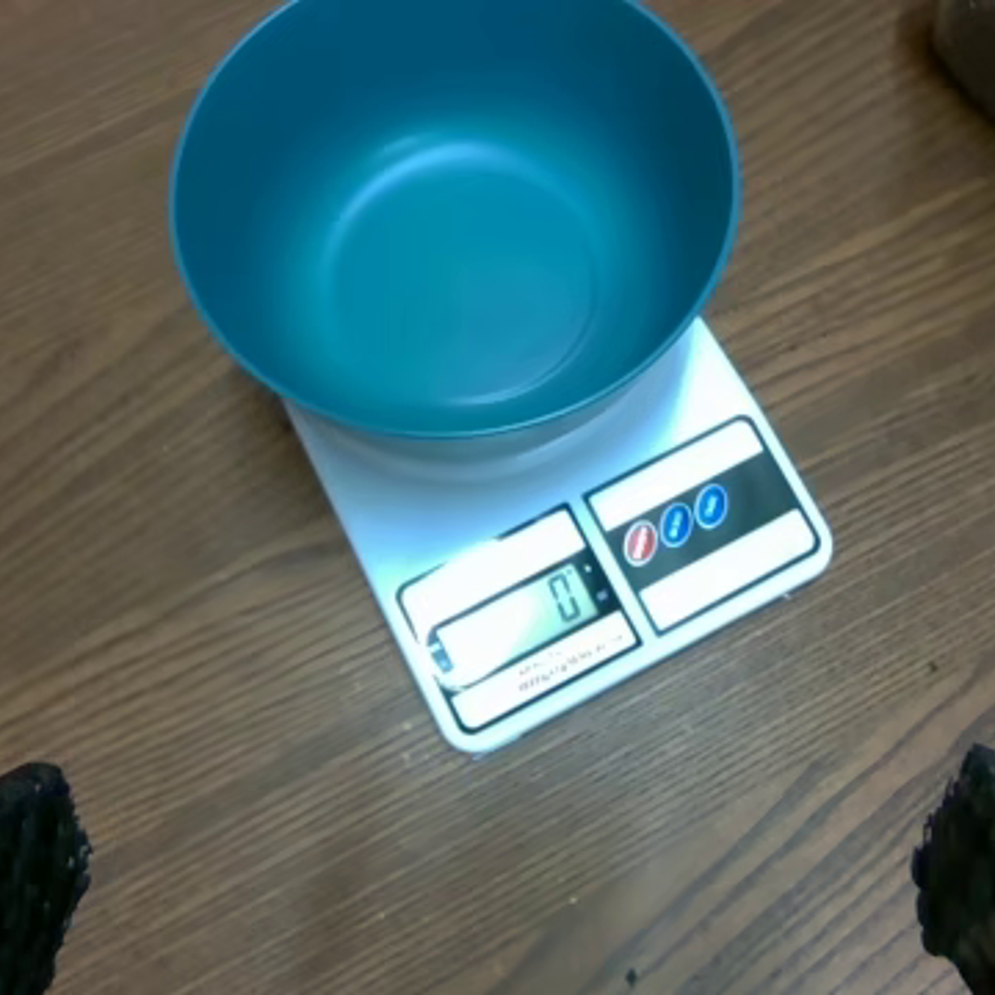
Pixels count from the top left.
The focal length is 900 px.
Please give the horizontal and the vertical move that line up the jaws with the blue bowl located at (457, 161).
left by 23 millimetres, up by 38 millimetres
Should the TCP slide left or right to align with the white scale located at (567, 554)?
right
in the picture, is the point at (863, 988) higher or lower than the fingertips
lower
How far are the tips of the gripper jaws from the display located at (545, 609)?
approx. 214 millimetres
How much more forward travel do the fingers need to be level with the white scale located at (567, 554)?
approx. 202 millimetres
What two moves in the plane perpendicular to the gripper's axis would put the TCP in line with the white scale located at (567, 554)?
right by 17 millimetres, down by 83 millimetres
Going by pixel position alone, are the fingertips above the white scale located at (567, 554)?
no
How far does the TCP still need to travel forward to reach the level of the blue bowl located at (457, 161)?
approx. 284 millimetres
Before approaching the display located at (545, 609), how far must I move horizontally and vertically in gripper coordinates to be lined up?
right by 9 millimetres, down by 98 millimetres
